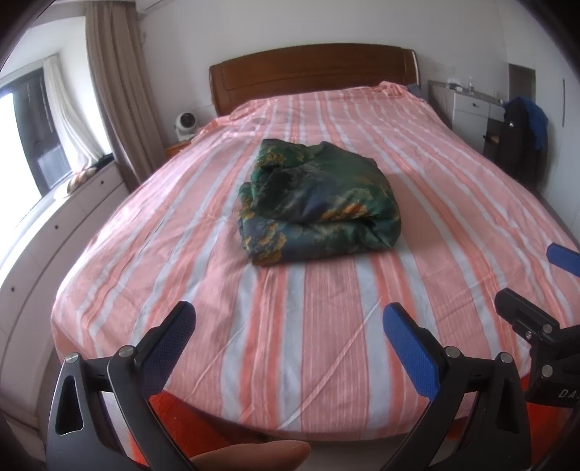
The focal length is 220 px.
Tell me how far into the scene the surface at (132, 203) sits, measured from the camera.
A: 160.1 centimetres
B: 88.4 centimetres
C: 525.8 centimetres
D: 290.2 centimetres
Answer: B: 88.4 centimetres
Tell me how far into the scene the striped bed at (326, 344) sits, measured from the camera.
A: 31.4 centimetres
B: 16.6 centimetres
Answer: A: 31.4 centimetres
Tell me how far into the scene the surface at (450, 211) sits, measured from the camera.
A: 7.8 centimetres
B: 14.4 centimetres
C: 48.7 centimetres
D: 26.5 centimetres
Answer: C: 48.7 centimetres
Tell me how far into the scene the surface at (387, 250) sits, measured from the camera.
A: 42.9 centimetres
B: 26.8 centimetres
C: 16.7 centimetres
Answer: A: 42.9 centimetres
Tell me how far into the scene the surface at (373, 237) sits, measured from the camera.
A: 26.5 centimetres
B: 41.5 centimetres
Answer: B: 41.5 centimetres
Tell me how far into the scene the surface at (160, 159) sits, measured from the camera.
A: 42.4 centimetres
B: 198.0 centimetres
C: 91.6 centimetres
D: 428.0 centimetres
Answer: B: 198.0 centimetres
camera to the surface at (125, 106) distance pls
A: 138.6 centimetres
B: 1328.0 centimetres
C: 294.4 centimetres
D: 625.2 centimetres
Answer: A: 138.6 centimetres
